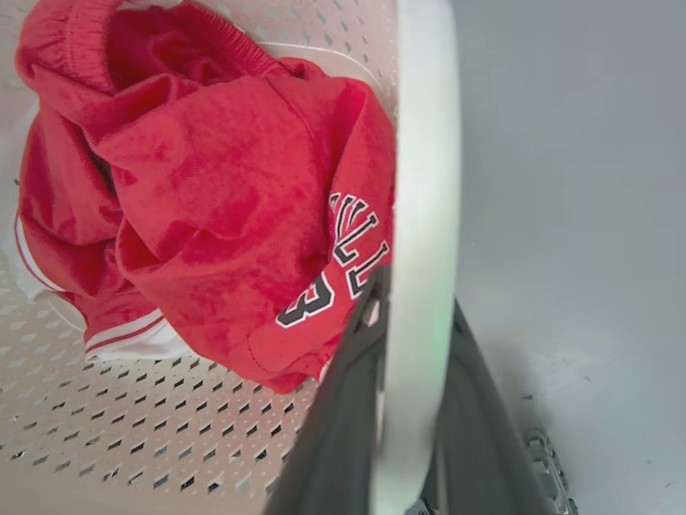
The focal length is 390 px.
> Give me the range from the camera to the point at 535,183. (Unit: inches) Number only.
15.2
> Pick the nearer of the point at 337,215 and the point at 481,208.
point at 337,215
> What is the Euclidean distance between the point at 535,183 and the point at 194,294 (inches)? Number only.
13.9
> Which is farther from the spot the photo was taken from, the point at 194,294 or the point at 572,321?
point at 572,321
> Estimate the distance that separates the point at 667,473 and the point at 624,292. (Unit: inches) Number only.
8.6
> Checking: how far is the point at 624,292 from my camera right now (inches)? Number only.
14.5
